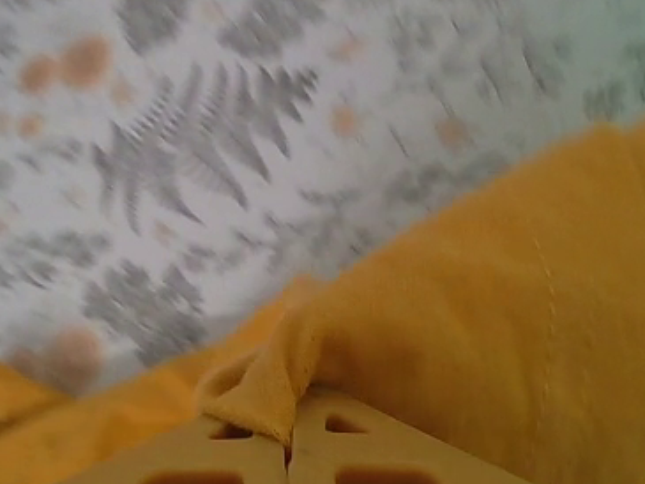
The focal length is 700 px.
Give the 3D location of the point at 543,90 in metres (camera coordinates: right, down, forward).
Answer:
(0.110, -0.076, 0.348)

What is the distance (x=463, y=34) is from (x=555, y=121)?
0.068m

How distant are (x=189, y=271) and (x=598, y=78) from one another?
0.780 ft

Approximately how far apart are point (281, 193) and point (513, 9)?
0.515ft

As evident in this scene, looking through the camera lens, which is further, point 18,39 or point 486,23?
point 18,39

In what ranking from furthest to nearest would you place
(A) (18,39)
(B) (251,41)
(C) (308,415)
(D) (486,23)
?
1. (A) (18,39)
2. (B) (251,41)
3. (D) (486,23)
4. (C) (308,415)

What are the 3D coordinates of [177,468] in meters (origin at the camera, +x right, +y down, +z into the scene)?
(-0.015, 0.023, 0.074)

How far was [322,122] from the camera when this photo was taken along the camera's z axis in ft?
1.263

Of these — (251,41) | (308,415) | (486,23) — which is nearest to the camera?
(308,415)

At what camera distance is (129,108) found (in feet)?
1.416

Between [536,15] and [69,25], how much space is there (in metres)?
0.307

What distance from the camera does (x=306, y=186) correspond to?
0.382 meters

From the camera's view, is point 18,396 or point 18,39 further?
point 18,39

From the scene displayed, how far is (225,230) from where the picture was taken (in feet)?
1.290

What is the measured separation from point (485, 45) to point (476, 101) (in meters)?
0.031

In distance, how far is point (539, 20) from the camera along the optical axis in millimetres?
354

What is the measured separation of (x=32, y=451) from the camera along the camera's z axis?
0.362m

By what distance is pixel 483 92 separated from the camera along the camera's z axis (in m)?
0.357

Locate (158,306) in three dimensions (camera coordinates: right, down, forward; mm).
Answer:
(-94, 37, 399)

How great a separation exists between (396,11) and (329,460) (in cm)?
34.4

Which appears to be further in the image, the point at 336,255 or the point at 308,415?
the point at 336,255

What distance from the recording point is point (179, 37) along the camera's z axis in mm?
429

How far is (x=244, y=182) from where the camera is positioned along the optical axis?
1.295 ft
